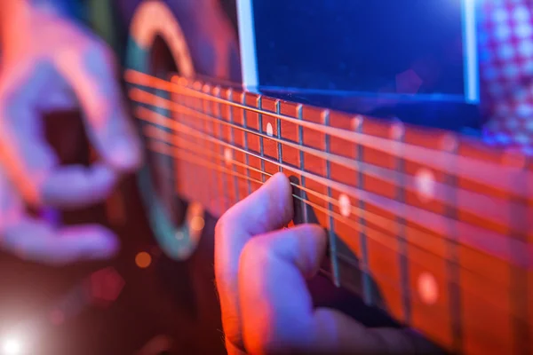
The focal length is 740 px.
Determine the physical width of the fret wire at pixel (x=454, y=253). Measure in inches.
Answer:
0.1 inches or so.
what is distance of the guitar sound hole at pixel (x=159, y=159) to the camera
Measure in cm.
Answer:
Somewhere near 39.0 centimetres.
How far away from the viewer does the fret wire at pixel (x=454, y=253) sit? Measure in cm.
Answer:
The fret wire at pixel (x=454, y=253) sits about 16.6 centimetres away.
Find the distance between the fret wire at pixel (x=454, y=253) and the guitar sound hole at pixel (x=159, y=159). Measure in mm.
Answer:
~246 millimetres
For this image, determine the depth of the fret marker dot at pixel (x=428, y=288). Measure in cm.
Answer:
The fret marker dot at pixel (x=428, y=288) sits about 17.5 centimetres away.
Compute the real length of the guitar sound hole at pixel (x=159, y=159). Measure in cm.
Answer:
It measures roughly 9.8 centimetres.
